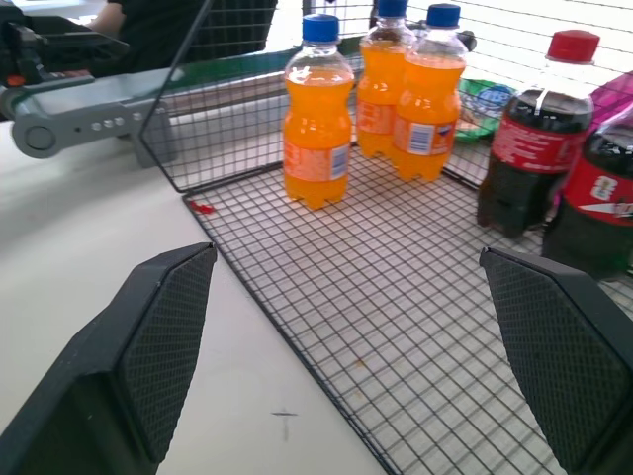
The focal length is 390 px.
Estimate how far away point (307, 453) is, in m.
0.208
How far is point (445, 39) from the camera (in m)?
0.344
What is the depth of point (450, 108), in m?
0.369
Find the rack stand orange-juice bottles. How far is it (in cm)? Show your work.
Pixel: (316, 120)
Edges: (286, 112), (349, 112)
Size in pixels = 349 - 286 = 63 px
Real size ~ 5.4 cm
Depth = focal length * real size / size in pixels = 390 * 5.4 / 63 = 33.4 cm
